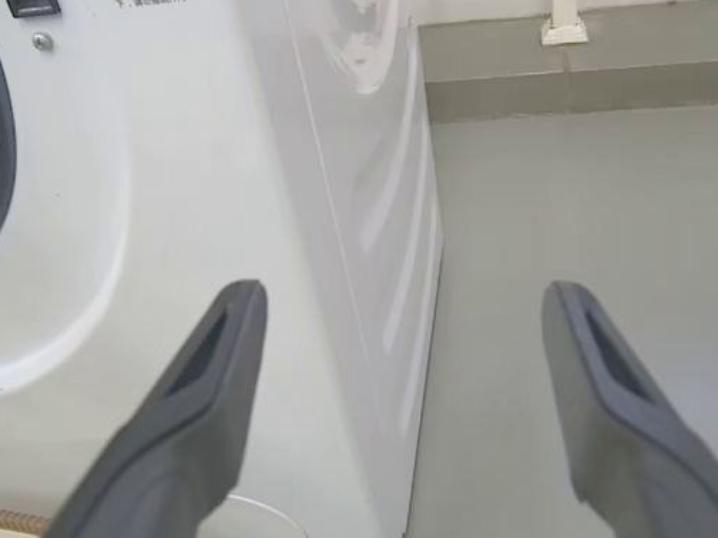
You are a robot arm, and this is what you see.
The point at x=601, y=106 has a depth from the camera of 89.4 cm.
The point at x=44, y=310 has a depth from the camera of 38.9 cm.
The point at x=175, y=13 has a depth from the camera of 24.8 cm.
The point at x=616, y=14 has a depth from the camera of 95.8 cm.
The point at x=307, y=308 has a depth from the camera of 33.0 cm.
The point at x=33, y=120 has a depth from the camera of 31.1 cm.
